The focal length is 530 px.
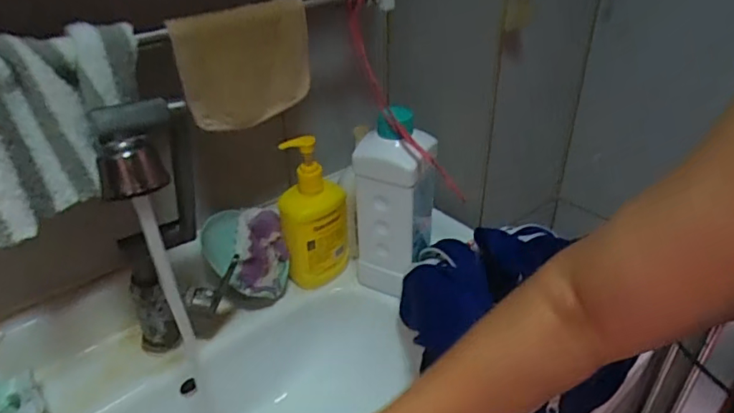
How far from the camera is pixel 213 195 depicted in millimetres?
646

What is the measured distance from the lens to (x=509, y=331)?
0.378m

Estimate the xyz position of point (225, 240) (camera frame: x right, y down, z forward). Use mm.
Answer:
(-168, 40, 628)

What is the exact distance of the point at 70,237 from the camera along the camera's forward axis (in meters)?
0.558

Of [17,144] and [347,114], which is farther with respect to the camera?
[347,114]

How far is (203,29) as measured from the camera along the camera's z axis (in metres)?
0.484

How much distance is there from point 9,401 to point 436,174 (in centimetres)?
49.1

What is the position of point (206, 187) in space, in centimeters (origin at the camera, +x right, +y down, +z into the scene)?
(-19.2, -2.3, 63.2)

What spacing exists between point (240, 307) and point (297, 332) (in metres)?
0.079

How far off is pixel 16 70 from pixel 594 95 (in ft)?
2.229

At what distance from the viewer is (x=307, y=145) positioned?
1.924ft

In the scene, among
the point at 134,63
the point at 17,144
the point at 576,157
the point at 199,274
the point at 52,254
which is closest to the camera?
the point at 17,144

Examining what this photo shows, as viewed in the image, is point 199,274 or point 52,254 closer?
point 52,254

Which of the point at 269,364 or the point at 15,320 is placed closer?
the point at 15,320

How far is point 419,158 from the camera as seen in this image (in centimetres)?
55.1

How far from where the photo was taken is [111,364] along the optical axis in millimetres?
590

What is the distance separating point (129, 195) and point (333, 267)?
0.317 metres

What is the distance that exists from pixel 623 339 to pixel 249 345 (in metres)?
0.434

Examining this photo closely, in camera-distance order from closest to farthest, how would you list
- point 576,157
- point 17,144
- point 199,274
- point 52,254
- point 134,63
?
point 17,144 < point 134,63 < point 52,254 < point 199,274 < point 576,157

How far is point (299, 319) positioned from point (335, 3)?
0.377 metres

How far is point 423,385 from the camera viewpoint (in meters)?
0.395

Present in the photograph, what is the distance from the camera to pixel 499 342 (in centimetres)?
37.9

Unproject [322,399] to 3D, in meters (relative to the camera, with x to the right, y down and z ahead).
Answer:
(-0.057, 0.245, 0.669)
